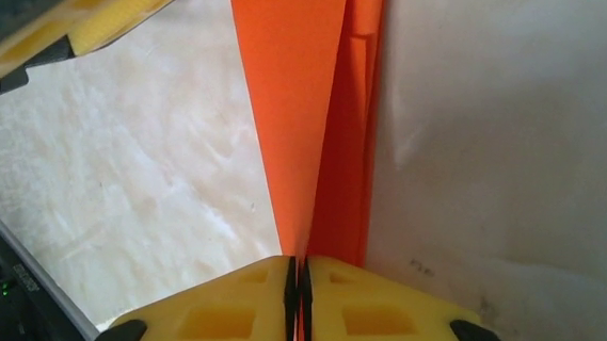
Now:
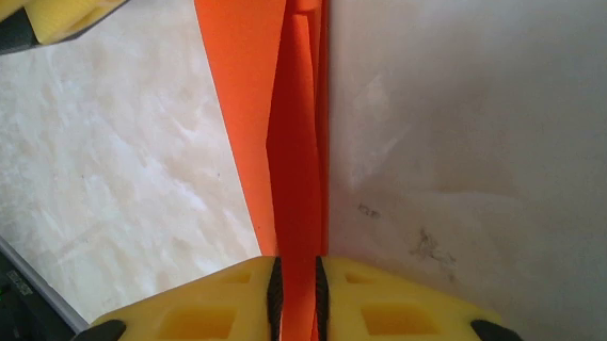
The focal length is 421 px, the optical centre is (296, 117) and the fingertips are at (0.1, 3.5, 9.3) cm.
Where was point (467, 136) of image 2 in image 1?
[547, 206]
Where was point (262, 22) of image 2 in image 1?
[313, 44]
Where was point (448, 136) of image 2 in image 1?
[523, 202]
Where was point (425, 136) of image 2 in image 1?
[495, 199]
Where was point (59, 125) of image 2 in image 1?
[78, 129]
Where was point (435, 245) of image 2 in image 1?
[497, 315]
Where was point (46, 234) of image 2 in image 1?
[56, 234]
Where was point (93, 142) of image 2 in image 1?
[114, 152]
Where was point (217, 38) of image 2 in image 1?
[258, 58]
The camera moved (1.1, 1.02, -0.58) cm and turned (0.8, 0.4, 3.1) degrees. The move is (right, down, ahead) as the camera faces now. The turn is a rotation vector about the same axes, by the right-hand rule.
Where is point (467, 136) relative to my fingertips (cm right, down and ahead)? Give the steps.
Match in image 1: (547, 206)
Lens distortion: small
Corrected for the turn = (547, 206) rotated by (-0.8, -0.4, -3.1) degrees = (548, 198)
Shift in x = 548 - 467 = 81 px
Pixels from centre = 548 - 296 = 252 px
Depth = (focal length * move right - pixels from centre * move ahead) / shift = (421 * 1.1 - 252 * (-0.58)) / 81 = (463.1 - (-146.16)) / 81 = 609.26 / 81 = 7.5 cm
Right of the camera = (x - centre x) * depth / focal length = (467 - 296) * 7.5 / 421 = 3.0 cm
Down from the camera = (y - centre y) * depth / focal length = (136 - 117) * 7.5 / 421 = 0.3 cm
Offset = (right, down, depth) - fingertips = (3.0, 0.3, 7.5) - (0.1, 3.5, 9.3) = (2.9, -3.2, -1.8) cm
Between the fingers? no
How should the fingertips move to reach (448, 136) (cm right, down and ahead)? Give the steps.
Match in image 1: (523, 202)
Lens distortion: small
Corrected for the turn = (523, 202) rotated by (-0.8, -0.4, -3.1) degrees = (524, 195)
Shift in x = 524 - 448 = 76 px
Pixels from centre = 524 - 296 = 228 px
Depth = (focal length * move right - pixels from centre * move ahead) / shift = (421 * 1.1 - 228 * (-0.58)) / 76 = (463.1 - (-132.24)) / 76 = 595.34 / 76 = 7.8 cm
Right of the camera = (x - centre x) * depth / focal length = (448 - 296) * 7.8 / 421 = 2.8 cm
Down from the camera = (y - centre y) * depth / focal length = (136 - 117) * 7.8 / 421 = 0.4 cm
Offset = (right, down, depth) - fingertips = (2.8, 0.4, 7.8) - (0.1, 3.5, 9.3) = (2.7, -3.1, -1.5) cm
Between the fingers? no
